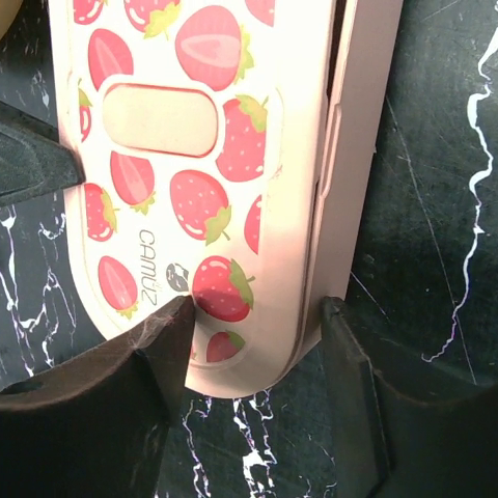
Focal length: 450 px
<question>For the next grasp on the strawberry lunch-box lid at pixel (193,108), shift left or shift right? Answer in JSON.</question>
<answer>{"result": "left"}</answer>
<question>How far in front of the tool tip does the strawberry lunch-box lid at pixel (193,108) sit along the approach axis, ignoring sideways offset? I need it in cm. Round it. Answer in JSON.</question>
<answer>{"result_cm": 3}</answer>
